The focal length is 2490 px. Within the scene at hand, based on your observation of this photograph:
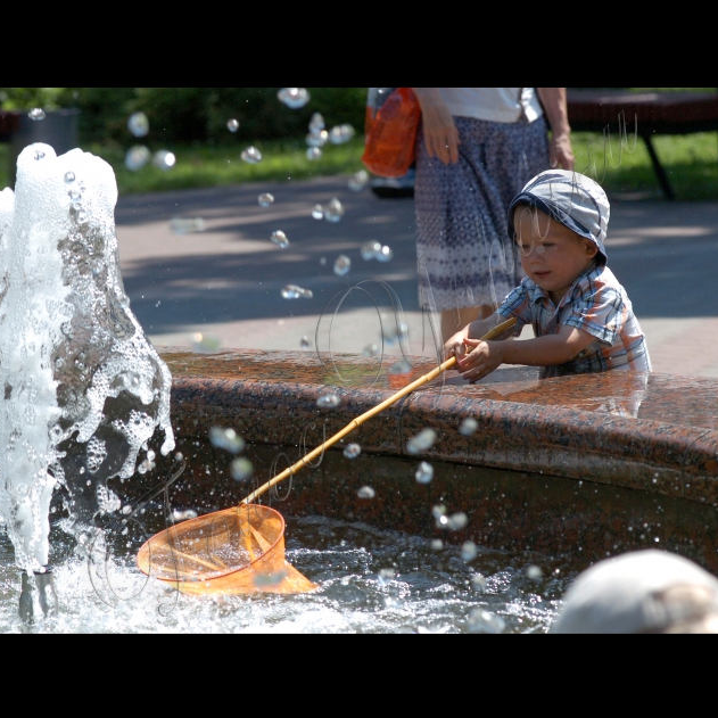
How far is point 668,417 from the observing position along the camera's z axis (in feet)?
17.1

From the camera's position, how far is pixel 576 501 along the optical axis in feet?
17.5

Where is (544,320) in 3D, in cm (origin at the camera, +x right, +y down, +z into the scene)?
(49, -10, 662)

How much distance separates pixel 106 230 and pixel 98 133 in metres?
30.0

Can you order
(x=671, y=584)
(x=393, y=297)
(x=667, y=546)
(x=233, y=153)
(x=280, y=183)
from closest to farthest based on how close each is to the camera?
(x=671, y=584), (x=667, y=546), (x=393, y=297), (x=280, y=183), (x=233, y=153)

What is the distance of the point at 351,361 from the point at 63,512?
0.95 meters

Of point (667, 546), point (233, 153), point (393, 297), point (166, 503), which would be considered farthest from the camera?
point (233, 153)

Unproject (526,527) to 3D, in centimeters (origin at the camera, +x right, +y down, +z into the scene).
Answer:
(37, 38, 555)

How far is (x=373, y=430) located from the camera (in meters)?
5.84

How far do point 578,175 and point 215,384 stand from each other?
1073 millimetres

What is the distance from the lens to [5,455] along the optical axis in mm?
5419

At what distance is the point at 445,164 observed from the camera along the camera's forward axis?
833 centimetres

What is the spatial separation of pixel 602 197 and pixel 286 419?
38.8 inches

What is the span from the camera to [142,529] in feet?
20.7

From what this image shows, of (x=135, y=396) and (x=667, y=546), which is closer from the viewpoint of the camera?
(x=667, y=546)

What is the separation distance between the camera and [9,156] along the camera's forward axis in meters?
24.7

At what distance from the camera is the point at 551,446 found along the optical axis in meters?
5.26

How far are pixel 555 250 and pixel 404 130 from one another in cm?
204

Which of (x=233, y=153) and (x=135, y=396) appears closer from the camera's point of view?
(x=135, y=396)

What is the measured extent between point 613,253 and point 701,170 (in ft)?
27.8

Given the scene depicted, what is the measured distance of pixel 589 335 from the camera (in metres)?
6.27

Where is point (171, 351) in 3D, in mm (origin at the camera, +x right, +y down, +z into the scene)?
(-571, -24, 7579)

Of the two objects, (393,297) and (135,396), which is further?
(393,297)
